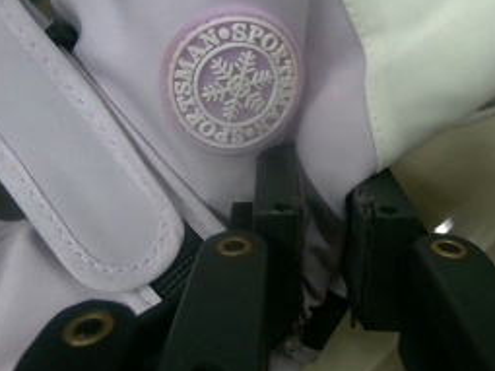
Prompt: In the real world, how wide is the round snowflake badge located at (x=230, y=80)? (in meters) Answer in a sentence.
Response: The real width of the round snowflake badge located at (x=230, y=80) is roughly 0.024 m.

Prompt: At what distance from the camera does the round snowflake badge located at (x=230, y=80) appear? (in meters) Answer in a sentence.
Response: Seen from the camera, the round snowflake badge located at (x=230, y=80) lies at a depth of 0.079 m.

